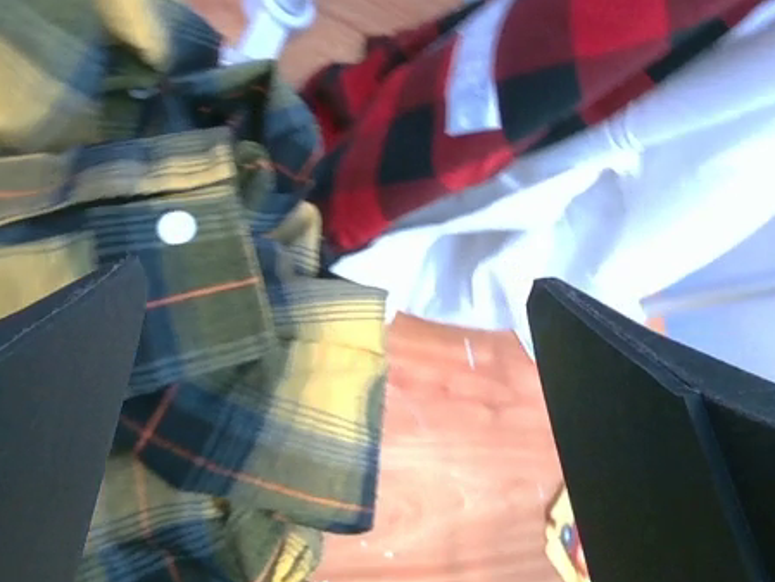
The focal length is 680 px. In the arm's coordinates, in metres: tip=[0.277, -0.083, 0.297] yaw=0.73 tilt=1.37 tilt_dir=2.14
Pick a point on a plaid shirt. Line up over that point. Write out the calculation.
Plaid shirt: pixel (611, 16)
Going straight down, the gripper lands at: (2, 412)
Error right in the picture ≈ 0.122 m
Error up in the picture ≈ 0.131 m
Picture right, in the arm's axes = (cos(yaw), sin(yaw)) = (cos(0.73), sin(0.73)) = (0.745, 0.667)
Picture up, in the arm's axes = (-sin(yaw), cos(yaw)) = (-0.667, 0.745)
Move = error right × picture right + error up × picture up = 0.122 × (0.745, 0.667) + 0.131 × (-0.667, 0.745) = (0.004, 0.179) m
Goal = tip + move = (0.277, -0.083) + (0.004, 0.179) = (0.281, 0.096) m
Distance to move = √(0.004² + 0.179²) = 0.179 m
Lined up already (within 0.02 m)? 0.179 ≥ 0.02, so no
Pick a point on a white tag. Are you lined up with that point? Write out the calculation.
White tag: pixel (470, 88)
Going straight down, the gripper lands at: (2, 412)
Error right in the picture ≈ 0.115 m
Error up in the picture ≈ 0.130 m
Picture right, in the arm's axes = (cos(yaw), sin(yaw)) = (cos(0.73), sin(0.73)) = (0.745, 0.667)
Picture up, in the arm's axes = (-sin(yaw), cos(yaw)) = (-0.667, 0.745)
Move = error right × picture right + error up × picture up = 0.115 × (0.745, 0.667) + 0.130 × (-0.667, 0.745) = (-0.001, 0.174) m
Goal = tip + move = (0.277, -0.083) + (-0.001, 0.174) = (0.276, 0.091) m
Distance to move = √((-0.001)² + 0.174²) = 0.174 m
Lined up (within 0.02 m)? 0.174 ≥ 0.02, so no
